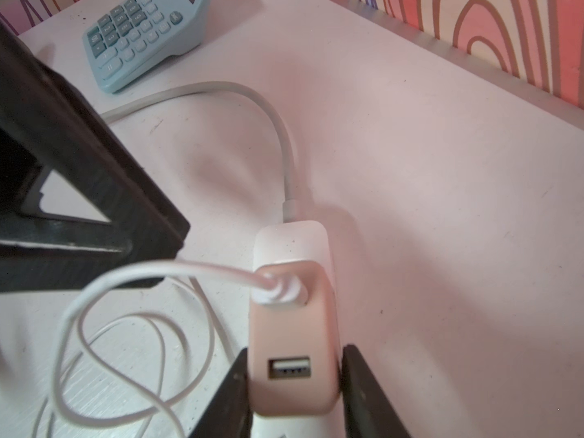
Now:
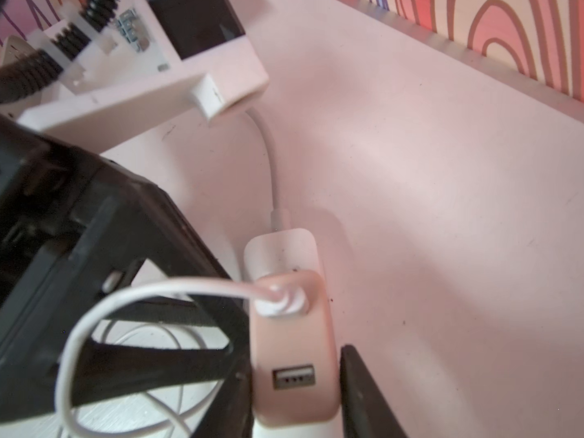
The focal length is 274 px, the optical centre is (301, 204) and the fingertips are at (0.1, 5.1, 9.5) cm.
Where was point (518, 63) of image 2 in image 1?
[501, 60]
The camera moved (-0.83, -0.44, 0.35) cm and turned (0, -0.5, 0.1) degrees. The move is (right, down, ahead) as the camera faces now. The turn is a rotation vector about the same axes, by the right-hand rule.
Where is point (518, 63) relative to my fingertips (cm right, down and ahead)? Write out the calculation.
Same point in image 1: (501, 60)
Lens distortion: small
With the camera's turn undone = (501, 60) rotated by (0, 0.5, -0.1) degrees = (504, 59)
Disparity in x = 504 - 518 = -14 px
Pixels from centre = 504 - 301 = 203 px
Depth = (focal length * move right - pixels from centre * move ahead) / disparity = (274 * (-0.83) - 203 * 0.35) / (-14) = (-227.42 - 71.05) / (-14) = -298.47 / (-14) = 21.3 cm
Right of the camera ~ 17.0 cm
Down from the camera ~ -10.3 cm
From the fingertips = (right, down, depth) - fingertips = (17.0, -10.3, 21.3) - (0.1, 5.1, 9.5) = (16.9, -15.4, 11.8) cm
If I closed now, would that point be between the fingertips? no
